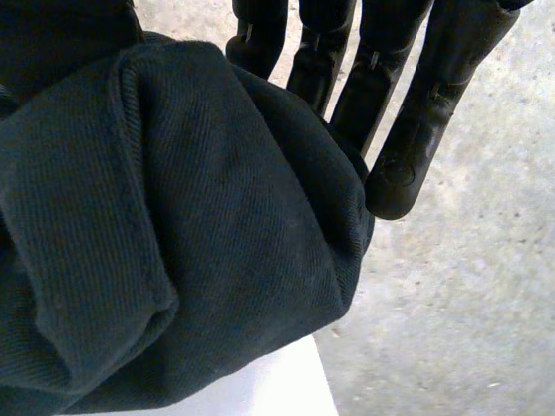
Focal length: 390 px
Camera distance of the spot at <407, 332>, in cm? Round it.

56cm

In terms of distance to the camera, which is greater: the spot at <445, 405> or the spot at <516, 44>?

The spot at <445, 405>

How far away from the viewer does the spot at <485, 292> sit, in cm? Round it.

55cm

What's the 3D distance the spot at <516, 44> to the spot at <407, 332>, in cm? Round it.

40cm

